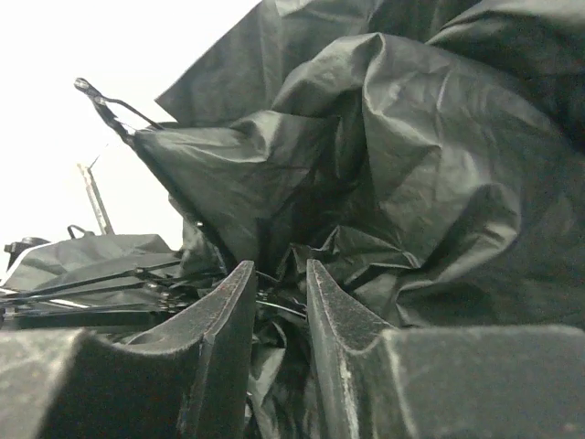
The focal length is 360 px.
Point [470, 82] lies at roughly sixteen centimetres from the camera.
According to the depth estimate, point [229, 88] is twenty-two centimetres from the camera.
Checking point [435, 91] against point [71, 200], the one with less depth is point [435, 91].
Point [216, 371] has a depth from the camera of eight centimetres.
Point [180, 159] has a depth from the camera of twenty centimetres.
